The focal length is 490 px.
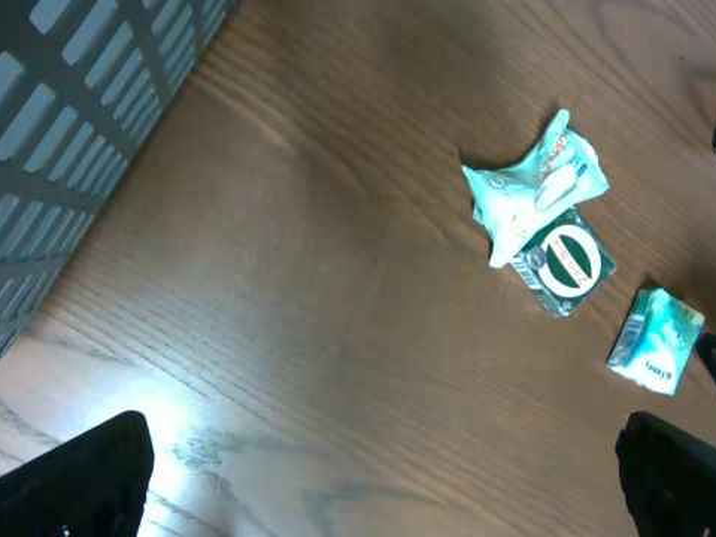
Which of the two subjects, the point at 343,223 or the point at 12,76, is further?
the point at 343,223

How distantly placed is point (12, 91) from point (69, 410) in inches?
9.41

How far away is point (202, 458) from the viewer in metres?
0.340

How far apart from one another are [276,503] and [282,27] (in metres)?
0.343

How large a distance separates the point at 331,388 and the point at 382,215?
0.134m

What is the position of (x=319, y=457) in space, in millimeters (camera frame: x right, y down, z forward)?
(-27, 138, 356)

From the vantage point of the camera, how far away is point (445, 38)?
14.75 inches

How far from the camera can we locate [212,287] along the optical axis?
0.342 meters

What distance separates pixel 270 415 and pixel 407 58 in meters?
0.285

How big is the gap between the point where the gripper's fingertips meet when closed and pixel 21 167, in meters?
0.177

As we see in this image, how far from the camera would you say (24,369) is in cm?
32.0

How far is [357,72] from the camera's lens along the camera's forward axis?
1.185ft

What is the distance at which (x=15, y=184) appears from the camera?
0.630 feet

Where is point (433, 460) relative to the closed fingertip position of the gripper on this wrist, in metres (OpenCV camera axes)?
(0.055, 0.115, 0.277)

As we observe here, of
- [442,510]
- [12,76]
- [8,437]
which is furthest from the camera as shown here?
[442,510]

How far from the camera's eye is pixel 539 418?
38.9 centimetres

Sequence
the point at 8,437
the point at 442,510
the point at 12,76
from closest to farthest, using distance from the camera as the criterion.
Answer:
the point at 12,76 < the point at 8,437 < the point at 442,510

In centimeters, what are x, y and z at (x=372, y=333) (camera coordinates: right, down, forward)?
(1.1, 4.8, 36.3)

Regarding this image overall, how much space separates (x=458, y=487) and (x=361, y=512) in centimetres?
7.9

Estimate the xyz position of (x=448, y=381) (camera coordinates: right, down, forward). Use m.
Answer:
(0.071, 0.088, 0.374)

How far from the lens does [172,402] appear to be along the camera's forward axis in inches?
13.26

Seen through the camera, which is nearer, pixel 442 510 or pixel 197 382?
pixel 197 382

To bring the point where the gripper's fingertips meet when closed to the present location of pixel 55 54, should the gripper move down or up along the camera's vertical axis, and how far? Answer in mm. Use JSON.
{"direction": "up", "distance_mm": 106}

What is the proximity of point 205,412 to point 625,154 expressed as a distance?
0.397 m

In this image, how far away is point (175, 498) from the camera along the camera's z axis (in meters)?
0.337

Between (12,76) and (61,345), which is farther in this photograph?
(61,345)

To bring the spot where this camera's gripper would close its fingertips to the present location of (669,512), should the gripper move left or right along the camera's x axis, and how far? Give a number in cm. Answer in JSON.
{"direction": "right", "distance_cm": 4.6}
